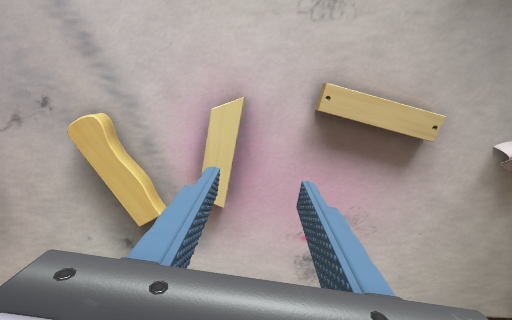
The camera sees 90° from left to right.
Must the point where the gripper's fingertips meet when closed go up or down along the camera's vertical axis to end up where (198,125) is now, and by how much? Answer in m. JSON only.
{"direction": "up", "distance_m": 0.069}

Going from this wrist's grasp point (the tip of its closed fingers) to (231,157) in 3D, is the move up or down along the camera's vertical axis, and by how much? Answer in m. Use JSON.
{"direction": "up", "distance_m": 0.026}

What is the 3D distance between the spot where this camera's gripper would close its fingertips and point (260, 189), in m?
0.159

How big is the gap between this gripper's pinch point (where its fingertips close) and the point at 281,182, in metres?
0.159

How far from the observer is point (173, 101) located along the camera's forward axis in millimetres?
333

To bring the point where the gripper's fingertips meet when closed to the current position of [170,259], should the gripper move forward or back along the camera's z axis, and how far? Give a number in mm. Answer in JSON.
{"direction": "back", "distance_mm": 114}

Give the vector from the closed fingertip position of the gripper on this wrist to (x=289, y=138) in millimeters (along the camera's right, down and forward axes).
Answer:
(43, -52, 138)

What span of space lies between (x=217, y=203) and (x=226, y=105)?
0.431ft

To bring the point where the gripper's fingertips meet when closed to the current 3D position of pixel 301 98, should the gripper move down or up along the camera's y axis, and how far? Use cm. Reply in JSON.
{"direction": "up", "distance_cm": 10.3}

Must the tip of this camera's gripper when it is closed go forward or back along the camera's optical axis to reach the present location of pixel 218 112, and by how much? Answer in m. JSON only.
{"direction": "forward", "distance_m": 0.105}

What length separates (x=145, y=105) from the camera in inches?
13.18

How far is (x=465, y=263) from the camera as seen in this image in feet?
1.297

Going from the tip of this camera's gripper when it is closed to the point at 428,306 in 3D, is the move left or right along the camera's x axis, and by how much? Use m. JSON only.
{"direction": "right", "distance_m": 0.048}

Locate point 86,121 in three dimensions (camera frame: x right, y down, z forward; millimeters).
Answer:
(-210, -48, 316)

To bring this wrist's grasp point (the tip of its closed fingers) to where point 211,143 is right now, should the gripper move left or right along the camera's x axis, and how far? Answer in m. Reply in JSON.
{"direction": "left", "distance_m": 0.059}

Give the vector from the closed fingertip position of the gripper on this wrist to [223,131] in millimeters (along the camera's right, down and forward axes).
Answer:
(-43, -58, 112)

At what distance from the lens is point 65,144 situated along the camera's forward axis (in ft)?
1.148

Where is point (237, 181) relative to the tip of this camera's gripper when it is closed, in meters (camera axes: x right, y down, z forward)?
(-0.029, 0.008, 0.155)

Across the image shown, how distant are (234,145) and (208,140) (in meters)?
0.033
